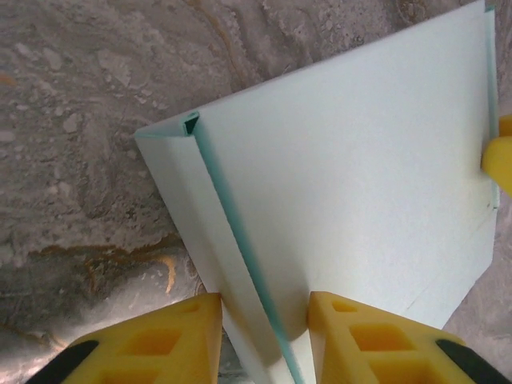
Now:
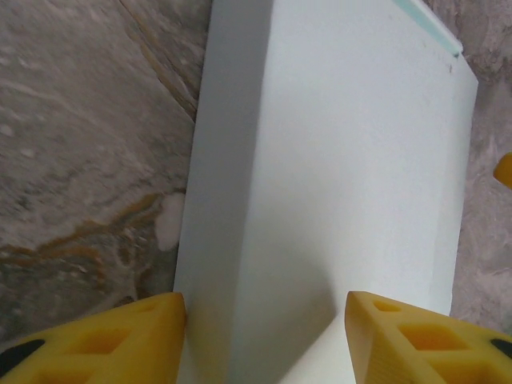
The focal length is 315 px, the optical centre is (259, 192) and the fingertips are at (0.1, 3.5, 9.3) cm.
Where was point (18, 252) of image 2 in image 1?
[119, 252]
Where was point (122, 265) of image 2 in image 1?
[188, 275]
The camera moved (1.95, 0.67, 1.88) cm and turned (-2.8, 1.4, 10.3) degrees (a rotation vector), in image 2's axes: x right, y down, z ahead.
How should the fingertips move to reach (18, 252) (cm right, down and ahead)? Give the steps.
In image 1: (119, 252)
Lens distortion: small
With the camera's turn undone = (119, 252) rotated by (2.8, -1.4, -10.3) degrees = (123, 261)
Disparity in x = 123 - 18 = 105 px
Pixels from centre = 123 - 259 = -136 px
Depth = (focal length · move right - pixels from centre · move ahead) / disparity = (315 · 1.95 - (-136) · 1.88) / 105 = (614.25 - (-255.68)) / 105 = 869.93 / 105 = 8.3 cm
Right of the camera = (x - centre x) · depth / focal length = (18 - 259) · 8.3 / 315 = -6.4 cm
Down from the camera = (y - centre y) · depth / focal length = (252 - 192) · 8.3 / 315 = 1.6 cm
Offset = (right, down, depth) - fingertips = (-6.4, 1.6, 8.3) - (0.1, 3.5, 9.3) = (-6.5, -1.9, -1.0) cm
Is that point where the fingertips would close? no
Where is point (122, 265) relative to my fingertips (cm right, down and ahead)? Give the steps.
In image 1: (188, 275)
Lens distortion: small
With the camera's turn undone = (188, 275) rotated by (2.8, -1.4, -10.3) degrees = (195, 271)
Disparity in x = 195 - 122 = 73 px
Pixels from centre = 195 - 259 = -64 px
Depth = (focal length · move right - pixels from centre · move ahead) / disparity = (315 · 1.95 - (-64) · 1.88) / 73 = (614.25 - (-120.32)) / 73 = 734.57 / 73 = 10.1 cm
Right of the camera = (x - centre x) · depth / focal length = (122 - 259) · 10.1 / 315 = -4.4 cm
Down from the camera = (y - centre y) · depth / focal length = (265 - 192) · 10.1 / 315 = 2.3 cm
Offset = (right, down, depth) - fingertips = (-4.4, 2.3, 10.1) - (0.1, 3.5, 9.3) = (-4.5, -1.2, 0.8) cm
Is that point where the fingertips would close? maybe
